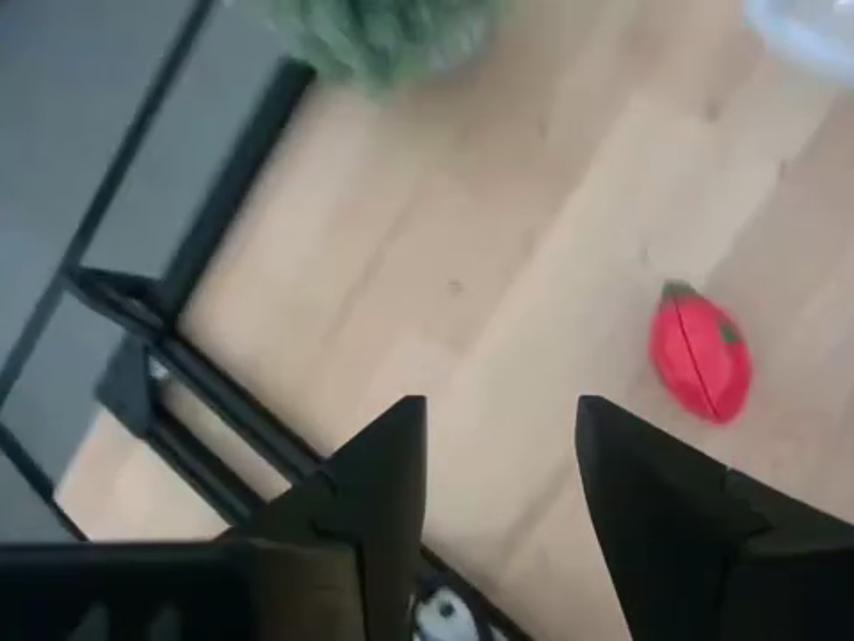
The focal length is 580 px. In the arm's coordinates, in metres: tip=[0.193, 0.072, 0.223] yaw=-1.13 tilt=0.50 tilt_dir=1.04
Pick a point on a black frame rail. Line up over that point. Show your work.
Black frame rail: pixel (184, 358)
Spot straight below the gripper: (592, 381)
Gap right in the picture ≈ -0.287 m
Gap up in the picture ≈ 0.014 m
Picture right, in the arm's axes = (cos(yaw), sin(yaw)) = (cos(-1.13), sin(-1.13)) = (0.427, -0.904)
Picture up, in the arm's axes = (-sin(yaw), cos(yaw)) = (0.904, 0.427)
Move = gap right × picture right + gap up × picture up = -0.287 × (0.427, -0.904) + 0.014 × (0.904, 0.427) = (-0.110, 0.265) m
Goal = tip + move = (0.193, 0.072) + (-0.110, 0.265) = (0.083, 0.337) m
Distance to move = √((-0.110)² + 0.265²) = 0.287 m
Lined up already (within 0.02 m)? 0.287 ≥ 0.02, so no
